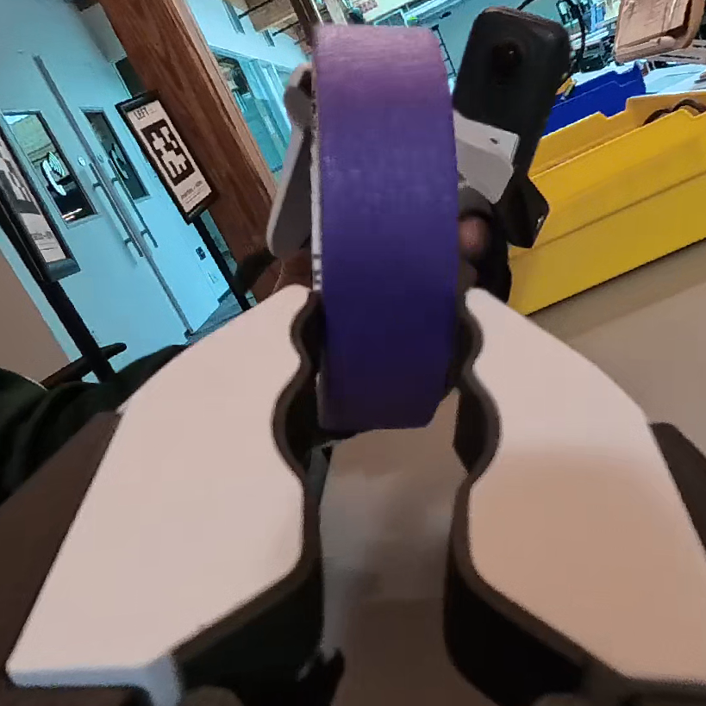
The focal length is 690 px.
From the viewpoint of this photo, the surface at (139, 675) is 6.5 centimetres away.
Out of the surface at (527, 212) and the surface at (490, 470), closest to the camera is the surface at (490, 470).
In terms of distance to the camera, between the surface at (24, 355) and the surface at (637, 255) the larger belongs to the surface at (24, 355).
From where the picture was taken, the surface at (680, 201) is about 50.9 centimetres away.
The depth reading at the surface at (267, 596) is 7.2 centimetres.
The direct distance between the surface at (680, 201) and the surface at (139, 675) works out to 53.8 centimetres.
